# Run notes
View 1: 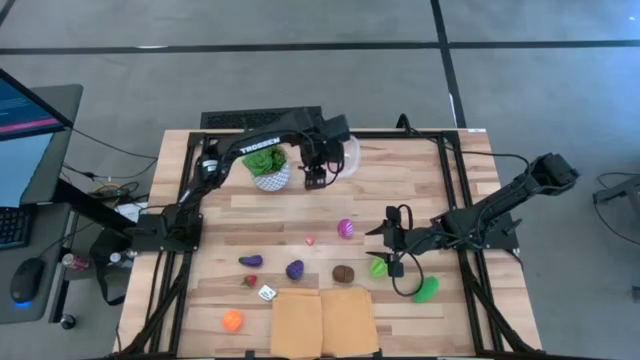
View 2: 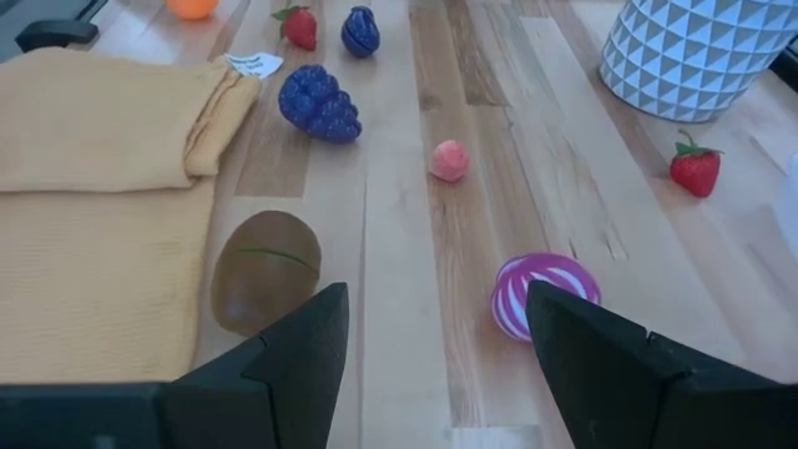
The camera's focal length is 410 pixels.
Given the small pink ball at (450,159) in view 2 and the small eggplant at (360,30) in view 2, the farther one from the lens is the small eggplant.
